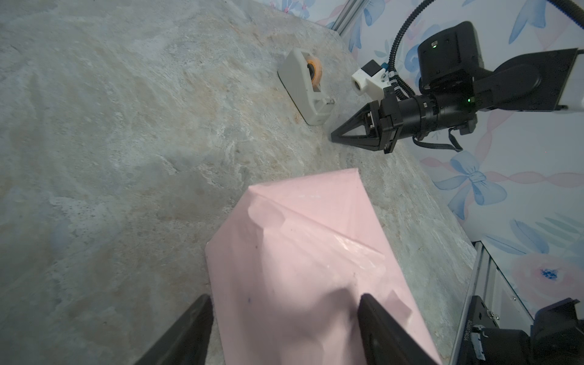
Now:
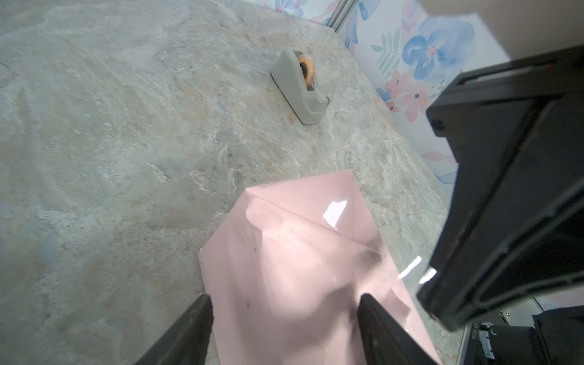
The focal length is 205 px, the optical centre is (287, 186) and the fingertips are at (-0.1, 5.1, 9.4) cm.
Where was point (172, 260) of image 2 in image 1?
[180, 252]
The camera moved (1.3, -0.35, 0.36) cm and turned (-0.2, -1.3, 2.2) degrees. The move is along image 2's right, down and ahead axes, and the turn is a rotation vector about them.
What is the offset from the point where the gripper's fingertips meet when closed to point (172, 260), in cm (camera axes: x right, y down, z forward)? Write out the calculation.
Same point in image 1: (180, 252)
Lens distortion: small
Without the rotation = (180, 252) rotated by (0.2, 1.3, -2.2) degrees = (189, 254)
Disparity in x = 189 − 172 = 17 px
Pixels from centre = 189 − 287 = -98 px
Depth = (focal length × move right − pixels from centre × move ahead) / disparity = (205 × 1.3 − (-98) × 0.36) / 17 = (266.5 − (-35.28)) / 17 = 301.78 / 17 = 17.8 cm
Right of the camera ≈ -10.0 cm
Down from the camera ≈ 5.9 cm
Offset = (right, down, depth) − fingertips = (-10.0, 5.9, 17.8) − (-0.1, 5.1, 9.4) = (-9.9, 0.8, 8.4) cm
If I closed now, would that point be between the fingertips? no
